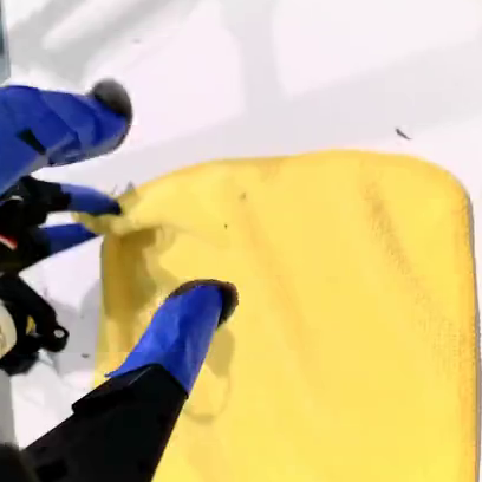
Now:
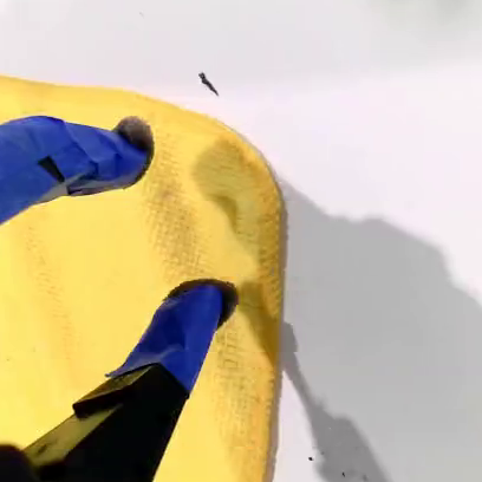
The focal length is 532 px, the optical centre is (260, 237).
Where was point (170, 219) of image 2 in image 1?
[395, 230]
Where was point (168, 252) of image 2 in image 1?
[394, 254]
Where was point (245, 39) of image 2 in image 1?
[447, 100]
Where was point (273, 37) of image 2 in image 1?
[469, 95]
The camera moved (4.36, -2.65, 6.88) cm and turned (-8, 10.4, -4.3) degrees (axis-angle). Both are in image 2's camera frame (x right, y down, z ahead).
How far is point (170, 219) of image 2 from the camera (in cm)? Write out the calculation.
Same point in image 1: (395, 230)
Lens distortion: small
Corrected for the turn = (395, 230) rotated by (8, -10.4, 4.3) degrees = (299, 163)
Shift in x = 299 - 170 = 129 px
Pixels from centre = 299 - 260 = 39 px
Depth = (focal length × move right - pixels from centre × move ahead) / shift = (532 × 4.36 - 39 × 6.88) / 129 = (2319.52 - 268.32) / 129 = 2051.2 / 129 = 15.9 cm
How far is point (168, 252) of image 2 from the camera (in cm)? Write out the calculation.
Same point in image 1: (394, 254)
Lens distortion: small
Corrected for the turn = (394, 254) rotated by (8, -10.4, 4.3) degrees = (296, 186)
Shift in x = 296 - 168 = 128 px
Pixels from centre = 296 - 260 = 36 px
Depth = (focal length × move right - pixels from centre × move ahead) / shift = (532 × 4.36 - 36 × 6.88) / 128 = (2319.52 - 247.68) / 128 = 2071.84 / 128 = 16.2 cm
